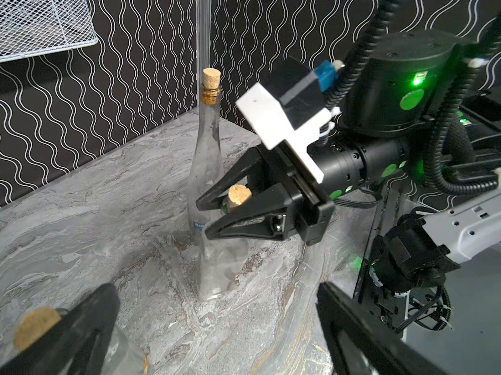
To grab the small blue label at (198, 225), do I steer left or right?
Left!
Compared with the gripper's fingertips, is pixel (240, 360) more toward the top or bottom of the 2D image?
Pixel (240, 360) is nearer the bottom of the 2D image than the gripper's fingertips.
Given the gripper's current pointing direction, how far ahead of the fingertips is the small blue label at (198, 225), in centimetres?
Estimated 26 centimetres.
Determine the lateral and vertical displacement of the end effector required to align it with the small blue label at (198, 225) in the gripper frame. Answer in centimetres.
It's 4 centimetres left and 18 centimetres down.
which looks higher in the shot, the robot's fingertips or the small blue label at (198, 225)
The small blue label at (198, 225) is higher in the shot.
